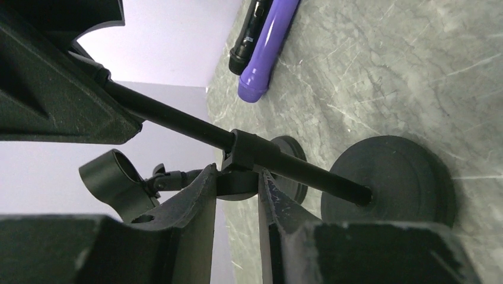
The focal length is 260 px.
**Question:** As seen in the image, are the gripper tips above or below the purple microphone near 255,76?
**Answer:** Below

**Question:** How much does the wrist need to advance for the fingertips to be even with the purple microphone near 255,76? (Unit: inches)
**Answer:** Approx. 10.2 in

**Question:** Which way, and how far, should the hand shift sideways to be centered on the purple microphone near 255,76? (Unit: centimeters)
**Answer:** Right: 1.2 cm

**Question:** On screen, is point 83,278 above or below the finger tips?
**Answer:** Below

